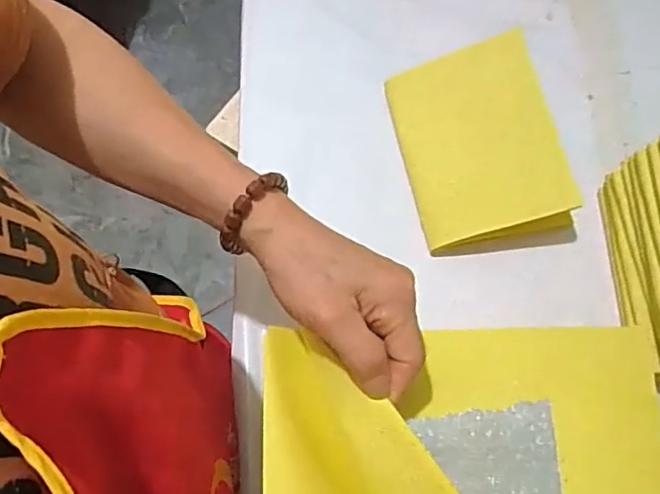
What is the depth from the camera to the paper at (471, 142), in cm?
46.1
